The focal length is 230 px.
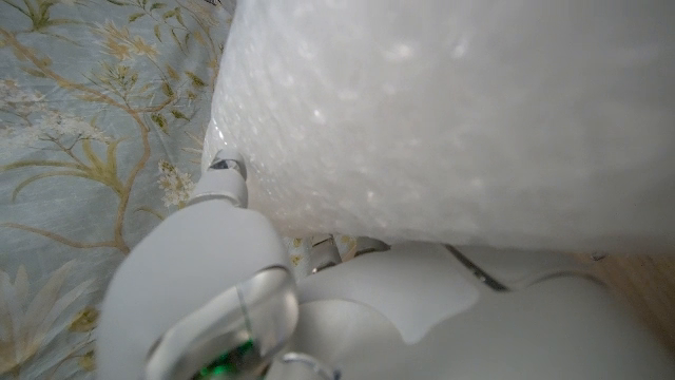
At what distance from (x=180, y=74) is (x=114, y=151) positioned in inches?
10.00

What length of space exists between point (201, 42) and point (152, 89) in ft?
0.833

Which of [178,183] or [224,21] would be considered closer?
[178,183]

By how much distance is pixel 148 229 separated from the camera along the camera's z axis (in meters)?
0.387

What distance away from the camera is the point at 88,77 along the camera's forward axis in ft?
1.354

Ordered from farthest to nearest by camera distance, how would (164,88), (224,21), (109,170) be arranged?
1. (224,21)
2. (164,88)
3. (109,170)

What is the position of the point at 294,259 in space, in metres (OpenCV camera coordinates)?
(-0.092, 0.140, 0.565)

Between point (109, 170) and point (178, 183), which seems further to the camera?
point (178, 183)

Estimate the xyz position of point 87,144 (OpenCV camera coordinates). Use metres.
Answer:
(-0.385, -0.074, 0.368)

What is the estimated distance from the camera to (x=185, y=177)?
0.466 metres

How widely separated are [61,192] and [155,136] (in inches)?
6.48

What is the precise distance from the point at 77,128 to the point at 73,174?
3.12 inches

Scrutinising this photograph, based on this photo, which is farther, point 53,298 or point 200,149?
point 200,149

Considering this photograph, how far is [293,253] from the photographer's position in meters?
0.570

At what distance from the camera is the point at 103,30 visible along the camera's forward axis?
0.472 metres

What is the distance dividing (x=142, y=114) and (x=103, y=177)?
144 millimetres

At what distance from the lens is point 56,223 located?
308mm

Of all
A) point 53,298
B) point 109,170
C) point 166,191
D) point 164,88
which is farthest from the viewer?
point 164,88

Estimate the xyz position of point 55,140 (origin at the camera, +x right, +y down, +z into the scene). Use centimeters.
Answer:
(-40.7, -7.4, 34.5)

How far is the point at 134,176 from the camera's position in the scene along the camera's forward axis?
397 millimetres

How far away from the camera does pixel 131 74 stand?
1.530 feet

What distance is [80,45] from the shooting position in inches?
16.84

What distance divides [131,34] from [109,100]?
0.627 feet
